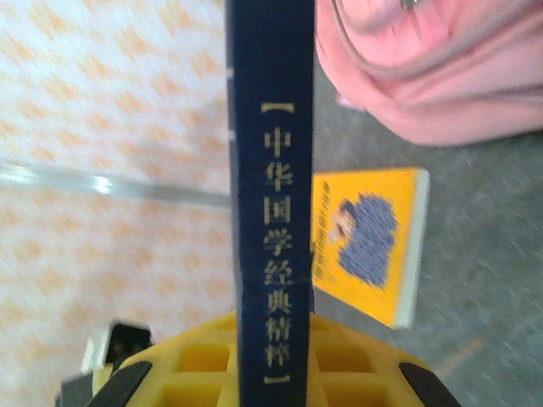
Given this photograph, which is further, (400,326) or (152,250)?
(152,250)

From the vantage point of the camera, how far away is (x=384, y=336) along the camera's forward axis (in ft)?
1.047

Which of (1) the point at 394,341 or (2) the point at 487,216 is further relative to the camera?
(1) the point at 394,341

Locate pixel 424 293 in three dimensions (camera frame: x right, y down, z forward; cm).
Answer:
(12.8, 7.9, 28.1)

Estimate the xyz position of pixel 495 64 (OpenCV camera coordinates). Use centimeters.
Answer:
(12.0, -7.4, 17.9)

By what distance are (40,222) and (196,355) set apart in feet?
2.931

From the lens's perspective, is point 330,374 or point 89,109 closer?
point 330,374

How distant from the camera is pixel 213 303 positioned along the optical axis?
84.1cm

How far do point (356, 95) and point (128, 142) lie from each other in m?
0.654

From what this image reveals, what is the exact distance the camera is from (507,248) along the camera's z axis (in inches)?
8.76

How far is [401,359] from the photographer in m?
0.065

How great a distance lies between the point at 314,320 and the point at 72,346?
2.588ft

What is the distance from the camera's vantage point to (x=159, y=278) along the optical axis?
2.694ft

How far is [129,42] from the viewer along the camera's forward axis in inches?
22.21

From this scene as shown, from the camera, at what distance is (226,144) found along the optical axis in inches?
31.66

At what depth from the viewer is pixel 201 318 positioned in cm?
81.1

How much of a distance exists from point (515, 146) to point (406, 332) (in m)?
0.176

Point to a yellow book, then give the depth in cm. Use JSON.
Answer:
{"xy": [373, 254], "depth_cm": 32.7}
